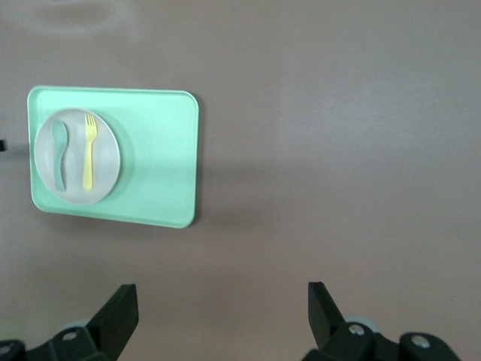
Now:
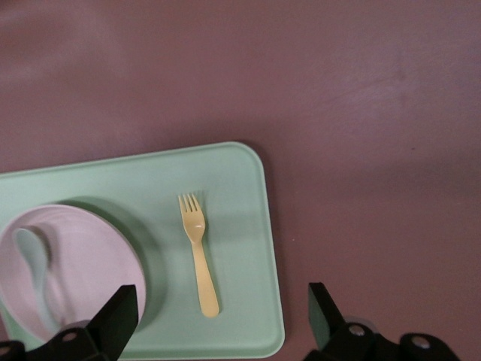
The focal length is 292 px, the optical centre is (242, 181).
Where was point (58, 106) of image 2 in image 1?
[94, 54]
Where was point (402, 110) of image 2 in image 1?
[278, 89]
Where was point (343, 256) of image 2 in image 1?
[236, 170]
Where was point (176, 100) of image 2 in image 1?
[160, 62]
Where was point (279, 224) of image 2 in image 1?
[203, 144]
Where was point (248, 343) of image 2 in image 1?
[173, 218]
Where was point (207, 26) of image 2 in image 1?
[184, 25]
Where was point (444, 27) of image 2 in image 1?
[303, 49]
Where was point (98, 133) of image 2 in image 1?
[114, 73]
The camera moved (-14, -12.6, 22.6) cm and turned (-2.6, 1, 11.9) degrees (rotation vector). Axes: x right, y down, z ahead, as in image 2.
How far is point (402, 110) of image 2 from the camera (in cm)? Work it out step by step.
In image 1: (278, 89)
Lens distortion: small
With the camera's turn undone = (278, 89) rotated by (2.6, -1, -11.9) degrees = (252, 69)
Disparity in x = 252 - 402 = -150 px
Pixels from centre = 252 - 242 = 10 px
Depth = (focal length * move right - pixels from centre * move ahead) / disparity = (292 * (-14) - 10 * 22.6) / (-150) = (-4088 - 226) / (-150) = -4314 / (-150) = 28.8 cm
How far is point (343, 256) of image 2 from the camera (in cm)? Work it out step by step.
In image 1: (236, 170)
Lens distortion: small
With the camera's turn undone = (236, 170) rotated by (2.6, -1, -11.9) degrees = (227, 159)
Disparity in x = 227 - 343 = -116 px
Pixels from centre = 227 - 242 = -15 px
Depth = (focal length * move right - pixels from centre * move ahead) / disparity = (292 * (-14) - (-15) * 22.6) / (-116) = (-4088 - (-339)) / (-116) = -3749 / (-116) = 32.3 cm
